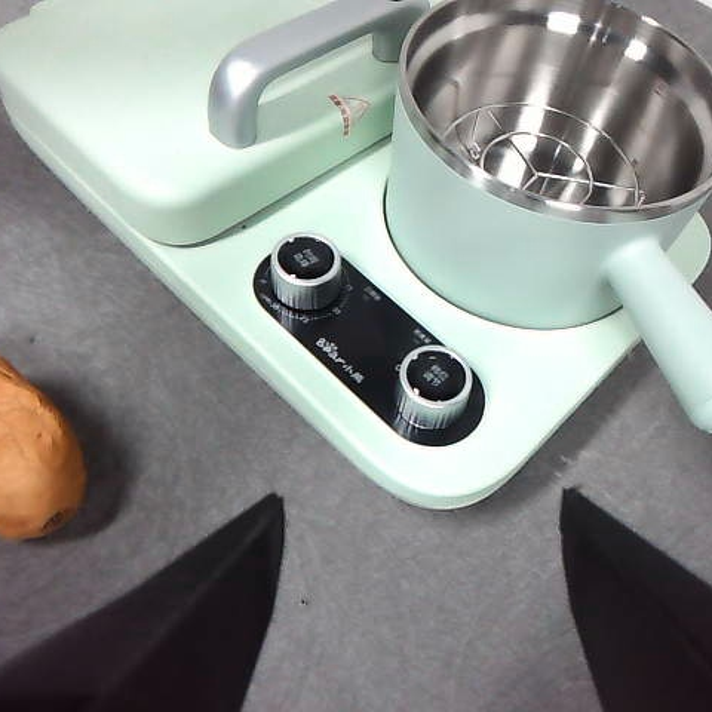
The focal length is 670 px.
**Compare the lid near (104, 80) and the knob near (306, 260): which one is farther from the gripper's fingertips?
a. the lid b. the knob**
a.

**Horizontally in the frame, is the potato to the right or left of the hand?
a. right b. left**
b.

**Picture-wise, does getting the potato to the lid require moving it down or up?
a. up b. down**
a.

